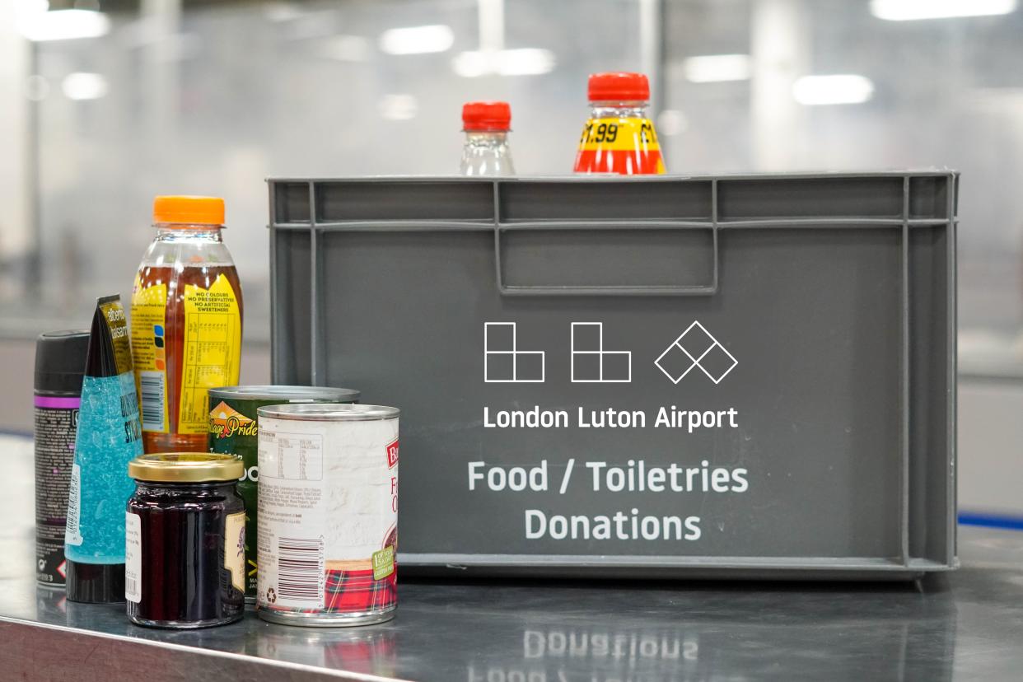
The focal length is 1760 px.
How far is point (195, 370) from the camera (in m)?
1.036
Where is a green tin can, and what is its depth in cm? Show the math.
Position in the image: (245, 443)
Opposite edges: (245, 600), (268, 385)
Size in pixels = sqrt((268 - 245)^2 + (600 - 385)^2) = 216 px
Physical size ≈ 12.2 cm
Depth = focal length * physical size / size in pixels = 1760 * 12.2 / 216 = 99.4 cm
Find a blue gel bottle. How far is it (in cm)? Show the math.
Position in the image: (101, 461)
Opposite edges: (92, 602), (114, 296)
Size in pixels = sqrt((114 - 92)^2 + (602 - 296)^2) = 307 px
Physical size ≈ 17.6 cm
Depth = focal length * physical size / size in pixels = 1760 * 17.6 / 307 = 100.9 cm
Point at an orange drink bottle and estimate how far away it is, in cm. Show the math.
Position in the image: (184, 321)
Opposite edges: (176, 450), (193, 196)
Size in pixels = sqrt((193 - 176)^2 + (450 - 196)^2) = 255 px
Physical size ≈ 15.0 cm
Depth = focal length * physical size / size in pixels = 1760 * 15.0 / 255 = 103.5 cm
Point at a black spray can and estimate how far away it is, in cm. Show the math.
Position in the image: (55, 441)
Opposite edges: (47, 585), (62, 331)
Size in pixels = sqrt((62 - 47)^2 + (585 - 331)^2) = 254 px
Physical size ≈ 15.0 cm
Depth = focal length * physical size / size in pixels = 1760 * 15.0 / 254 = 103.9 cm
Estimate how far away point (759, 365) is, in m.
1.056
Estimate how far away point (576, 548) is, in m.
1.064
